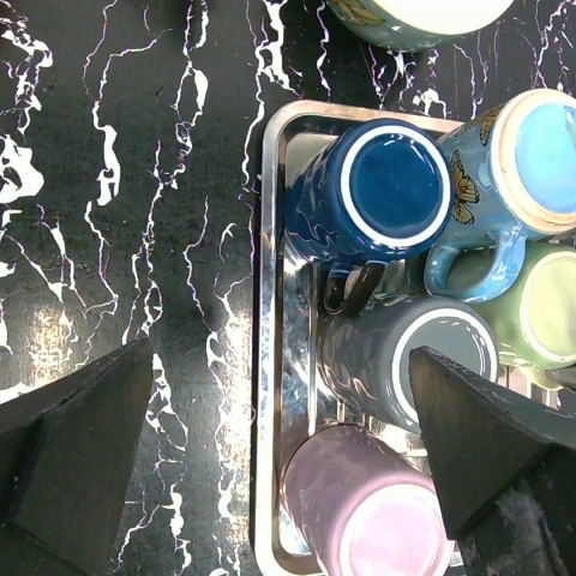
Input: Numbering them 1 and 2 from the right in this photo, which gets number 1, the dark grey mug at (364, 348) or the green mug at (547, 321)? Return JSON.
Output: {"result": "the green mug"}
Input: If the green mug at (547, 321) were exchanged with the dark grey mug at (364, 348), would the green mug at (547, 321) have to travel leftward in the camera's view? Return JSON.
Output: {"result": "yes"}
